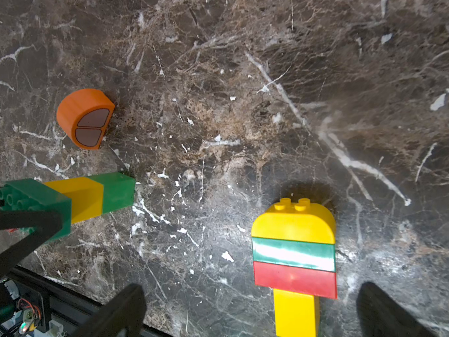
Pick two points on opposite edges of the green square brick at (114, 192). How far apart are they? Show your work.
True size: about 4.0 cm
Endpoints: (109, 173), (119, 208)
Size in pixels = sqrt((119 - 109)^2 + (208 - 173)^2) = 36 px
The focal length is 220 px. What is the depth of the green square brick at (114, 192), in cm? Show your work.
Depth = focal length * true size / size in pixels = 220 * 4.0 / 36 = 24.4 cm
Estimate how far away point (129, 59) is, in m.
0.252
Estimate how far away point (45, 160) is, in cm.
33.8
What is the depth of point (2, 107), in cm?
37.0
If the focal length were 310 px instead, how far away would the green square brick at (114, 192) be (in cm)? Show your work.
Depth = focal length * true size / size in pixels = 310 * 4.0 / 36 = 34.4 cm
